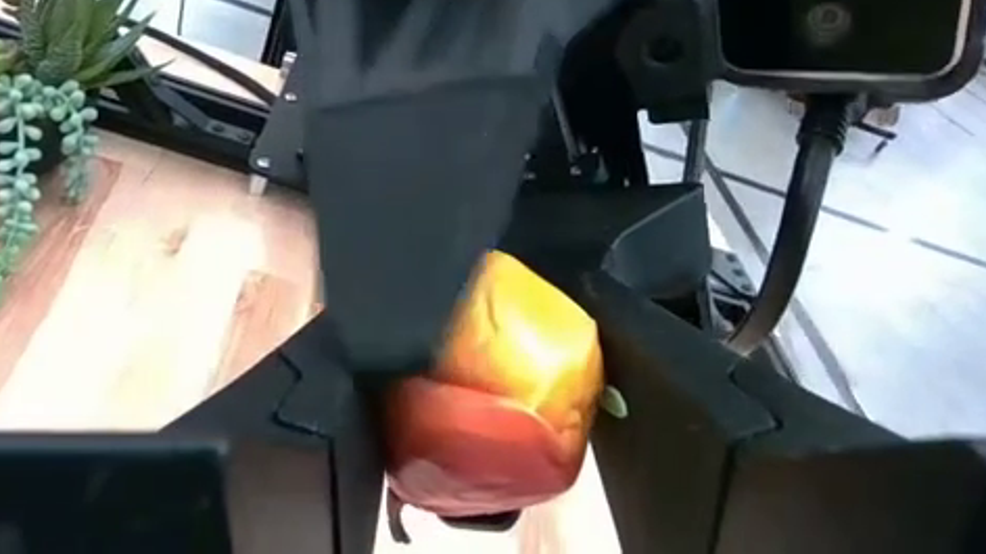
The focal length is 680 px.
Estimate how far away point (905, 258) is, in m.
3.12
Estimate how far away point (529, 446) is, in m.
0.07
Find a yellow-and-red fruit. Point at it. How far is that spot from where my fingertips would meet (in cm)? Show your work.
Where the fingertips would meet: at (487, 296), depth ~ 10.9 cm
Yellow-and-red fruit: at (496, 377), depth ~ 7.6 cm
Ahead = object depth - fingertip depth = 7.6 - 10.9 = -3.3 cm
Right of the fingertips ~ -0.2 cm
Down from the fingertips ~ 0.3 cm
Total distance = sqrt(ahead**2 + right**2 + down**2) = sqrt((-3.3)**2 + (-0.2)**2 + 0.3**2) = 3.3 cm
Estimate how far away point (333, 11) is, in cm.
10.7
